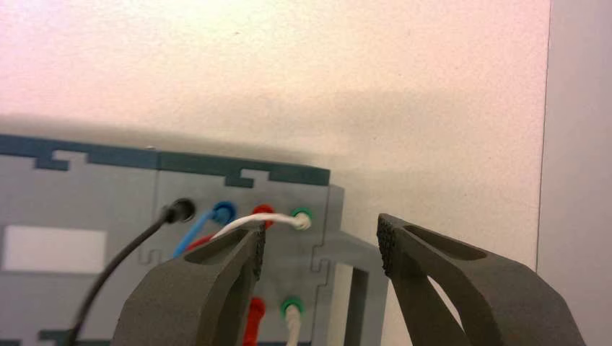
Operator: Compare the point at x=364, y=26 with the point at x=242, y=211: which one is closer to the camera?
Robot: The point at x=242, y=211
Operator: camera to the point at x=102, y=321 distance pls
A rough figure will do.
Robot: 19 centimeters
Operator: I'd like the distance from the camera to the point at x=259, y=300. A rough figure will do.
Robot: 19 centimeters
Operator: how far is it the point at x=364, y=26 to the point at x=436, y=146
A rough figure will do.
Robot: 13 centimeters
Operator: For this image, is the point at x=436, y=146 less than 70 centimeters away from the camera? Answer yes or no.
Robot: Yes
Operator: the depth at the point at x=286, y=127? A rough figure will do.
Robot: 27 centimeters
